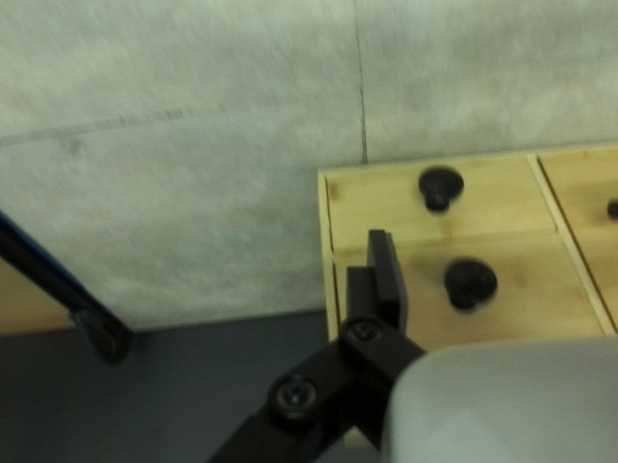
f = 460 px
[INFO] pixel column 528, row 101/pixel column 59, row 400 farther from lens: Pixel column 59, row 400.
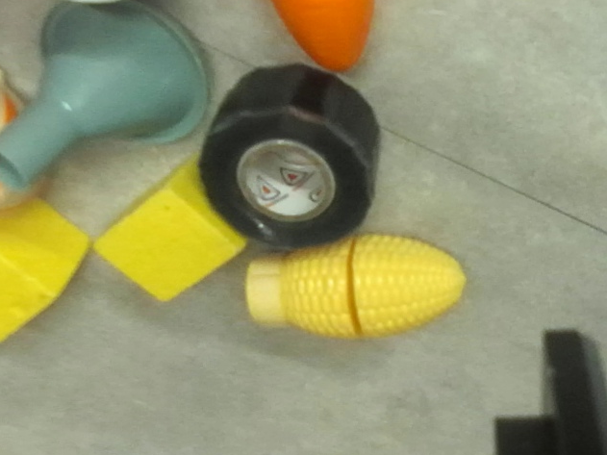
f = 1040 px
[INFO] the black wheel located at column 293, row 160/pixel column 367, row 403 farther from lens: Pixel column 367, row 403.
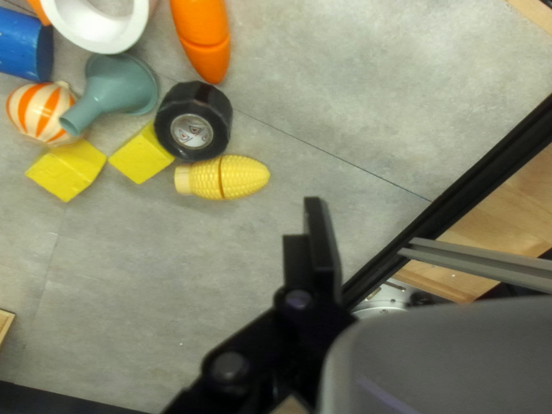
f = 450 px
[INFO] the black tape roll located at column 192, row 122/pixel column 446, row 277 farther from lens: Pixel column 446, row 277.
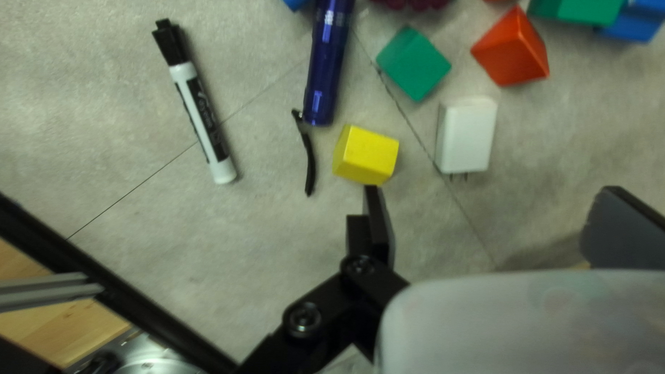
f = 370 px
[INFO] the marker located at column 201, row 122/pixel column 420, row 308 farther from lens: The marker located at column 201, row 122.
